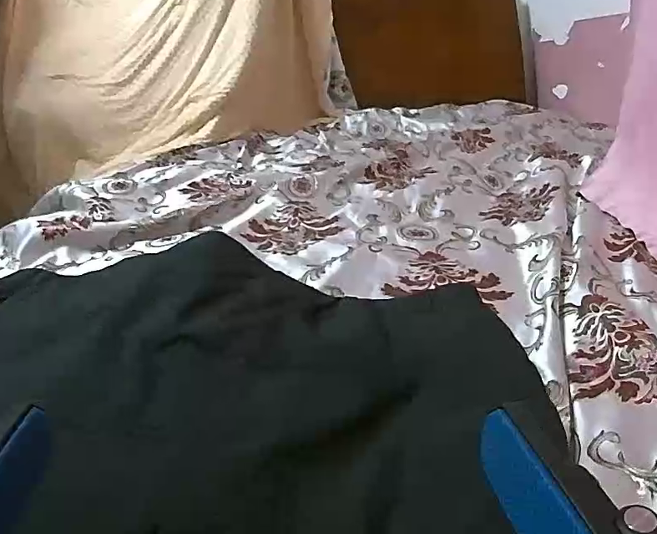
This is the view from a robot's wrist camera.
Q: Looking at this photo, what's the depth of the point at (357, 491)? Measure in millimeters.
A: 233
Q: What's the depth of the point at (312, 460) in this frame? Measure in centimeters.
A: 24.1
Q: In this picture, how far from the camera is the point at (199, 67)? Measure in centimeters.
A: 142.2
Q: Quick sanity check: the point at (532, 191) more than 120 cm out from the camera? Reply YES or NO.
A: NO
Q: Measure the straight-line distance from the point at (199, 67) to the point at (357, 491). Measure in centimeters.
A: 143.7
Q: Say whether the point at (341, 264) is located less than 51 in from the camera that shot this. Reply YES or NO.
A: YES
